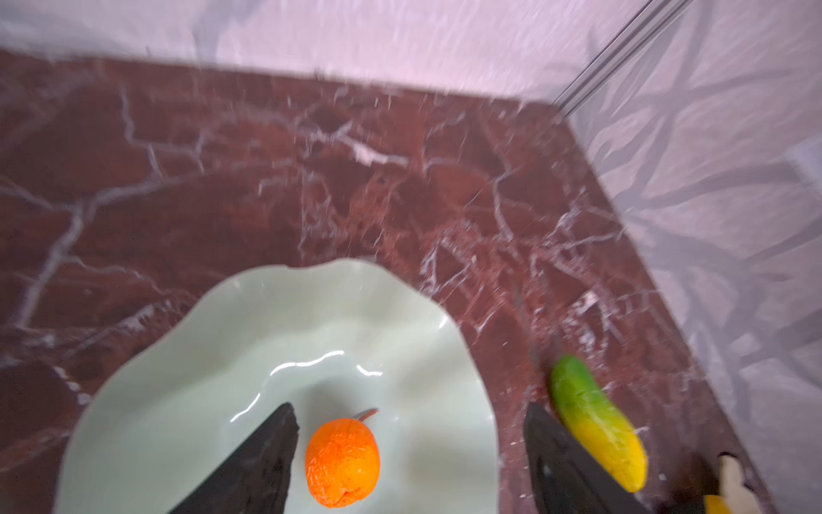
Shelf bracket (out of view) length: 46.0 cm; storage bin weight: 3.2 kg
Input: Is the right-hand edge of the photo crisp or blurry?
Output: Rather blurry
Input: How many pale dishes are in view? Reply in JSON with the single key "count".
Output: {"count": 1}
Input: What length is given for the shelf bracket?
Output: 46.0 cm
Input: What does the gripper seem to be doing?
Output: It seems to be picking up or placing a small item at the dish.
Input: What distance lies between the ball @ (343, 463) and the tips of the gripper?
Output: approx. 11.1 cm
